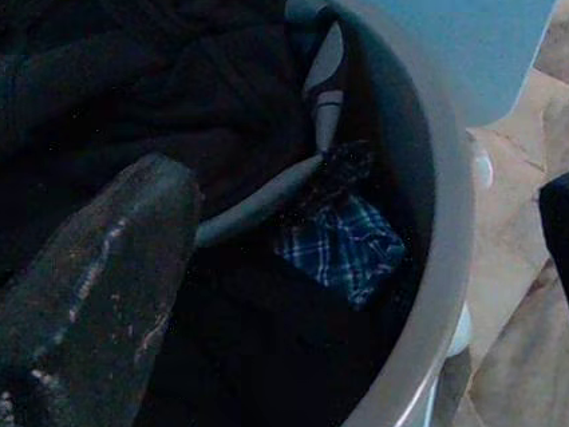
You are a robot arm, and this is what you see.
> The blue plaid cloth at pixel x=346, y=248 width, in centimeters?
Approx. 4.9 centimeters.
